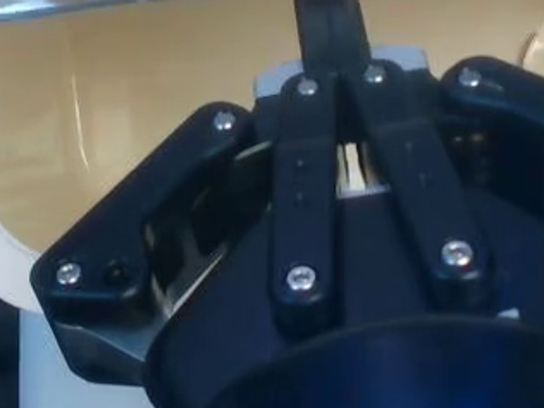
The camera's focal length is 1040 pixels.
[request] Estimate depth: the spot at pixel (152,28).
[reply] 0.53m.
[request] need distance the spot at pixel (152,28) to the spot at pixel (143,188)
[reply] 0.37m.
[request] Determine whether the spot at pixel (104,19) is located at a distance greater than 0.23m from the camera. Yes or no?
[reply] Yes.
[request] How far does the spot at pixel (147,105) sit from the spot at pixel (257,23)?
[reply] 0.07m.
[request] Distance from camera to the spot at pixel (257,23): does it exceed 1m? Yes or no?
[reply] No.
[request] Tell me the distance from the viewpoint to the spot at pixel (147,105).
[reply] 0.53m.
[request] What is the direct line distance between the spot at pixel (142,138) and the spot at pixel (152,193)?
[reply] 0.36m.
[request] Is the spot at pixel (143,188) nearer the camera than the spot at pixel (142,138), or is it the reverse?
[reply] The spot at pixel (143,188).
